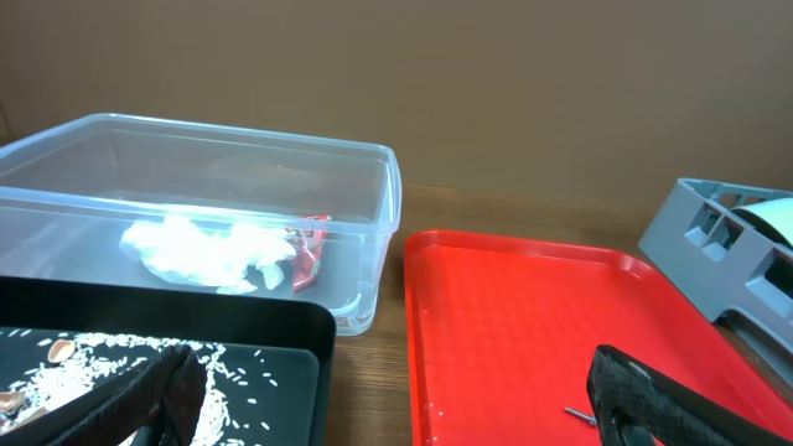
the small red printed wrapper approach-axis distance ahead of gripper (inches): 7
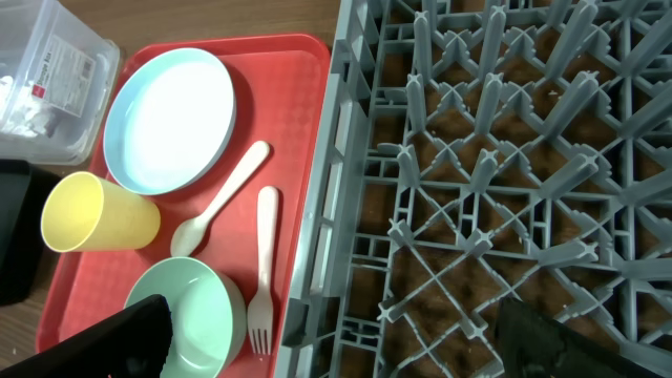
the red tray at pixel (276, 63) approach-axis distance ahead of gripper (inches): 14
